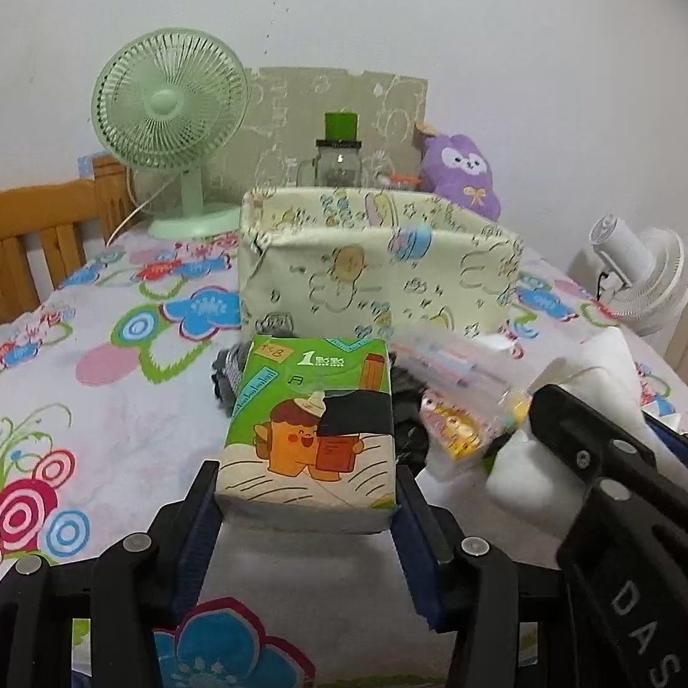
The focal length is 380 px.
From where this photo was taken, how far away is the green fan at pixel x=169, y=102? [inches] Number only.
14.4
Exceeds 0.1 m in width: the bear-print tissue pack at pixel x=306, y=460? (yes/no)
no
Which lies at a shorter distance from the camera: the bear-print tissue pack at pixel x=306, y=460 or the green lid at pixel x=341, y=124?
bear-print tissue pack
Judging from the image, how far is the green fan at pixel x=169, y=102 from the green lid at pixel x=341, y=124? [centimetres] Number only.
25.7
